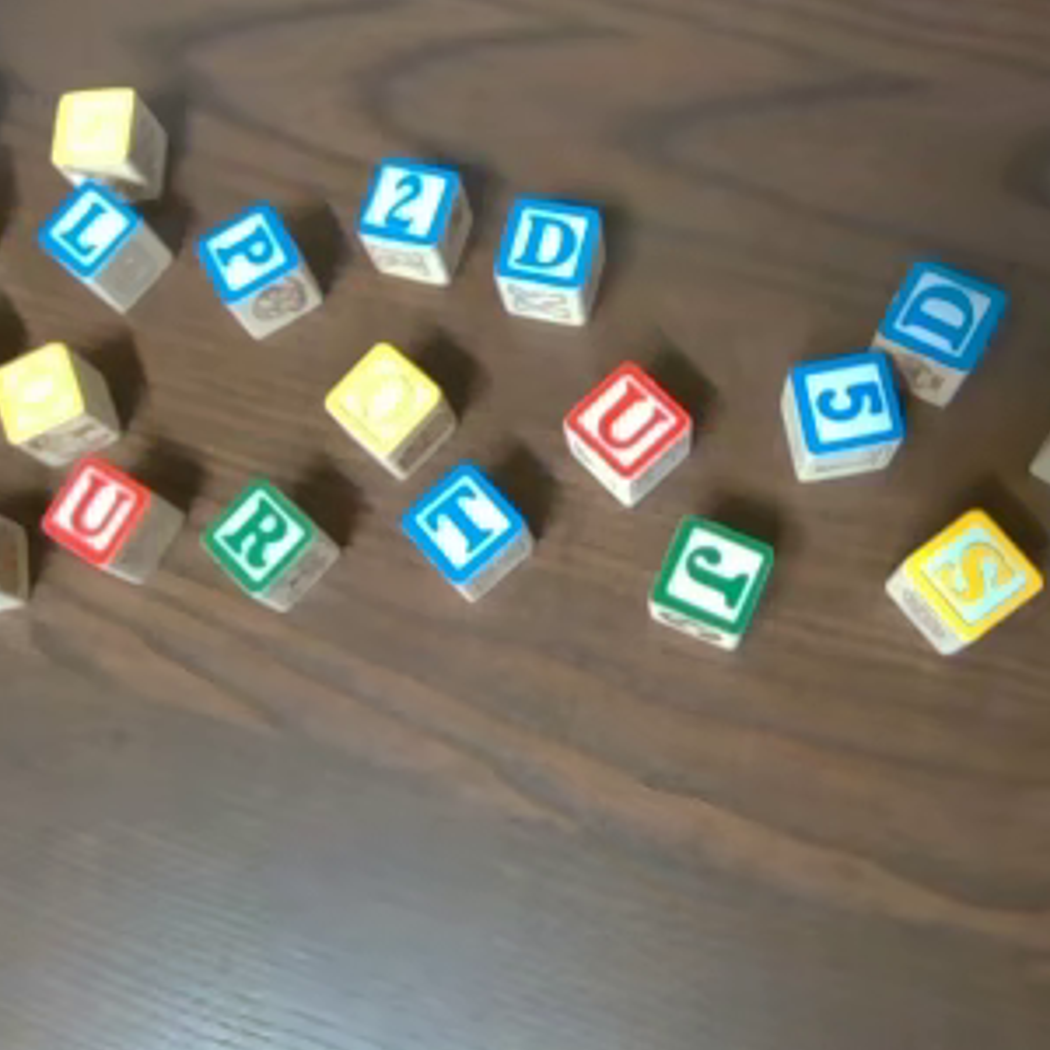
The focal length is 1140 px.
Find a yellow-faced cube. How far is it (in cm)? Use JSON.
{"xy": [964, 579], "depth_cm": 33.3}
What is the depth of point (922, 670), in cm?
35.8
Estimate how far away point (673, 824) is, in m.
0.359
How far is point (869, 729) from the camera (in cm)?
35.6
